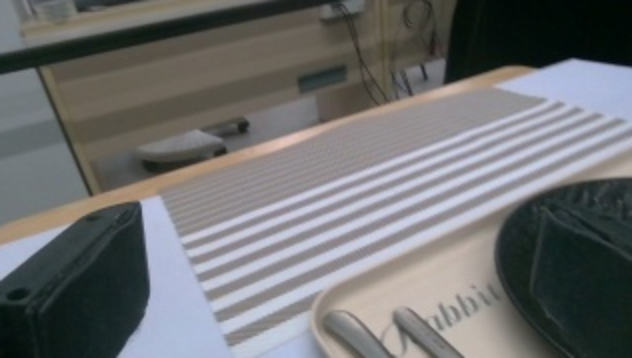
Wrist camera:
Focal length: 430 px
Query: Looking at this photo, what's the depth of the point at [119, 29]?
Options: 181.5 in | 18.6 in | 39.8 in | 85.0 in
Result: 39.8 in
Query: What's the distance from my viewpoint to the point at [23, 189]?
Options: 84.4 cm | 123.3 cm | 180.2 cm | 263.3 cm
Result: 123.3 cm
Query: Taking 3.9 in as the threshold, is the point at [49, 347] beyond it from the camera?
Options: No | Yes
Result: No
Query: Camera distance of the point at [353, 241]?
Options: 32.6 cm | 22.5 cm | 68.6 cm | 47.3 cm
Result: 32.6 cm
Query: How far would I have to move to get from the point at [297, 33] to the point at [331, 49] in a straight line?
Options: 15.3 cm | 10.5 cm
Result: 15.3 cm
